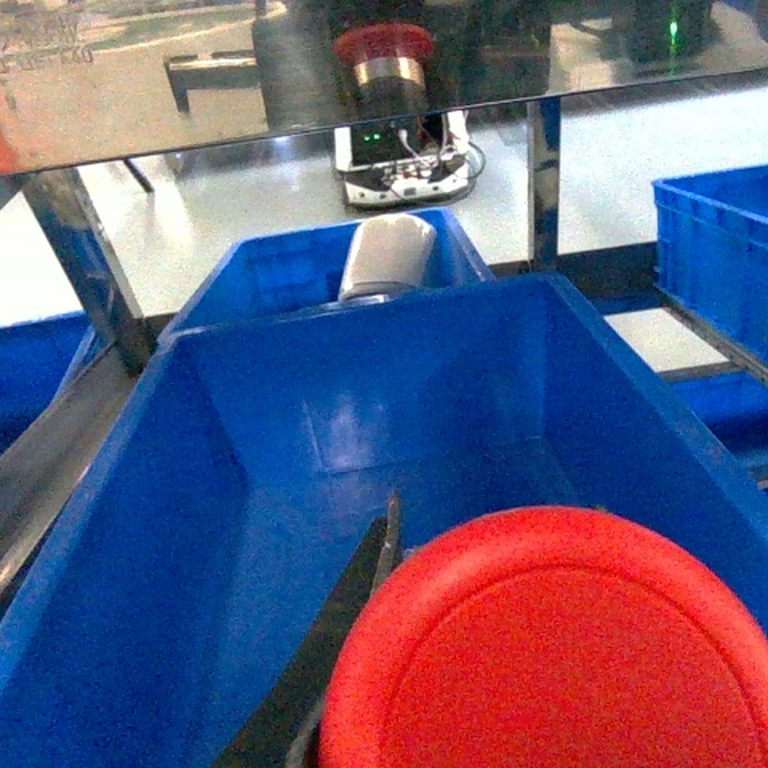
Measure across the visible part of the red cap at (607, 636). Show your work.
True size ≈ 4.0 cm
Opposite edges: (347, 636), (765, 636)
Size in pixels = 765 − 347 = 418 px
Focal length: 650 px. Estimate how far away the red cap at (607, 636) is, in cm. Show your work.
Depth = focal length × true size ÷ size in pixels = 650 × 4.0 ÷ 418 = 6.2 cm
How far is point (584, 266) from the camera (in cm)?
104.5
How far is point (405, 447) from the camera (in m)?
0.639
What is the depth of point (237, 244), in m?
0.949
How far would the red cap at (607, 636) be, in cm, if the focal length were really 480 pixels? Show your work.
Depth = focal length × true size ÷ size in pixels = 480 × 4.0 ÷ 418 = 4.6 cm
